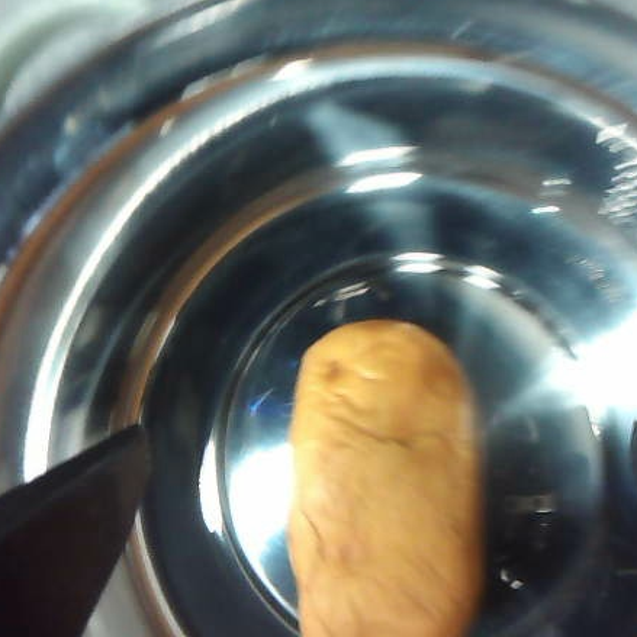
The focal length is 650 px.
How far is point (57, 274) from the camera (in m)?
0.172
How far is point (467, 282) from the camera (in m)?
0.207
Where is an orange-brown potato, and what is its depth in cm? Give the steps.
Location: (385, 512)
Opposite edges: (295, 478), (479, 478)
Size in pixels = 479 - 295 = 184 px
True size: about 4.5 cm
Distance from the camera = focal length * true size / size in pixels = 650 * 4.5 / 184 = 15.9 cm
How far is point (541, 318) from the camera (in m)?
0.200
